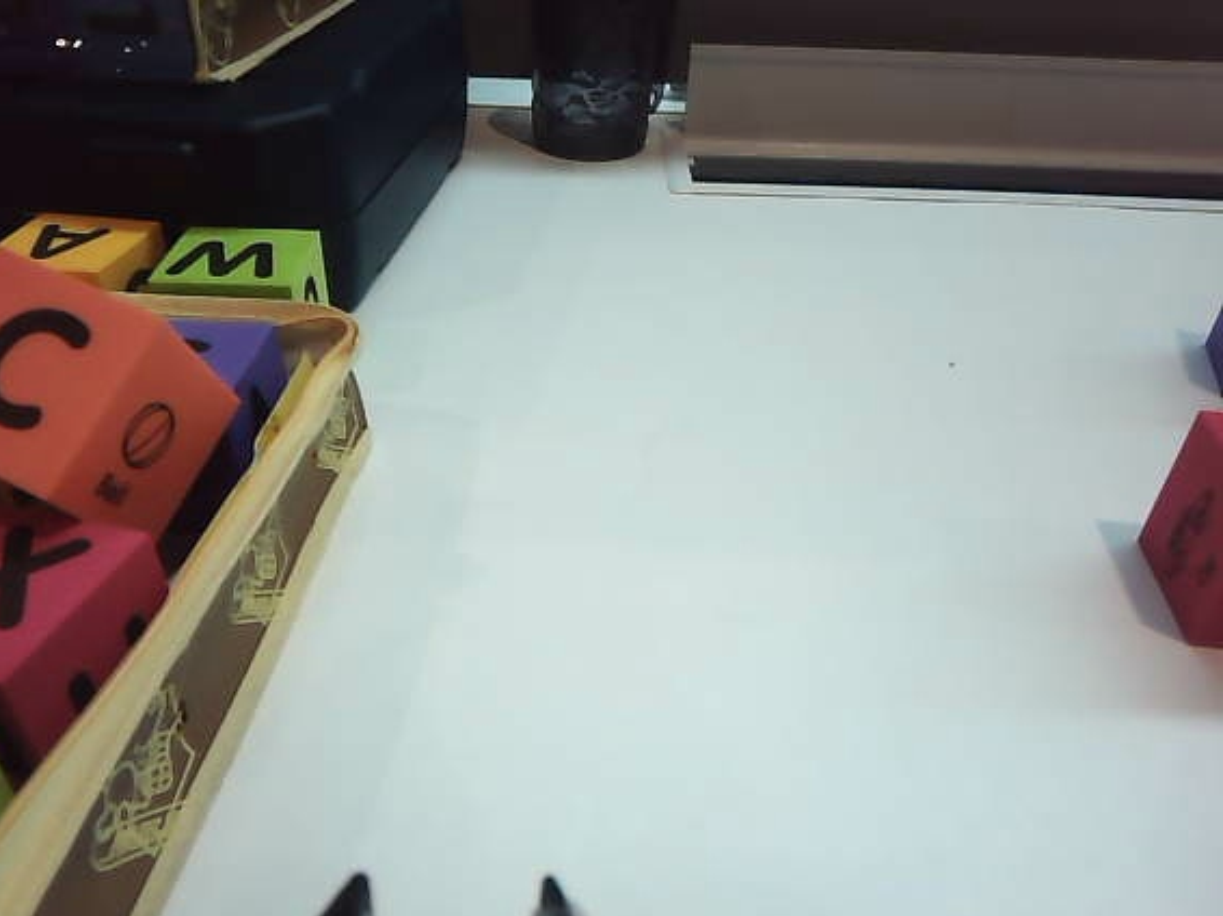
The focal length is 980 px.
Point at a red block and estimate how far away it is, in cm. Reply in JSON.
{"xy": [5, 621], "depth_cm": 21.1}
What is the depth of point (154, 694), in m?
0.208
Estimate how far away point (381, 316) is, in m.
0.443
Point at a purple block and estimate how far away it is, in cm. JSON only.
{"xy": [240, 351], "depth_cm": 30.7}
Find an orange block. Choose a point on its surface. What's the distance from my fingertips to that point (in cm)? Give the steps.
Where the fingertips would meet: at (454, 914), depth ≈ 9.5 cm
Orange block: at (48, 383), depth ≈ 23.2 cm
Ahead = object depth - fingertip depth = 23.2 - 9.5 = 13.7 cm
Right of the fingertips ≈ -10.9 cm
Down from the fingertips ≈ -7.0 cm
Straight-line distance = sqrt(ahead^2 + right^2 + down^2) = sqrt(13.7^2 + (-10.9)^2 + (-7.0)^2) = 18.9 cm
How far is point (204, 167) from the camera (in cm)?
38.0
